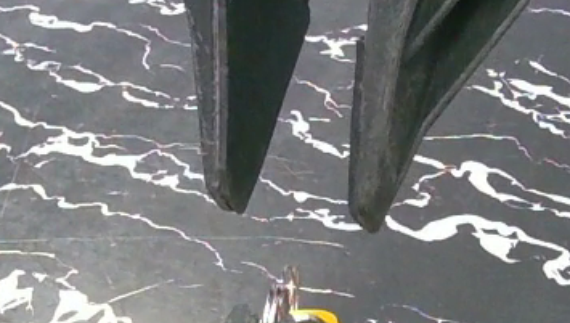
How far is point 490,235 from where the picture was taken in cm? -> 32.8 cm
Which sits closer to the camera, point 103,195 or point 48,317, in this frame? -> Point 48,317
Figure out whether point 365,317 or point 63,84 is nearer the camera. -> Point 365,317
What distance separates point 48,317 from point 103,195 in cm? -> 7.8 cm
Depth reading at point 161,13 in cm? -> 49.4 cm
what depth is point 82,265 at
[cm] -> 31.9 cm
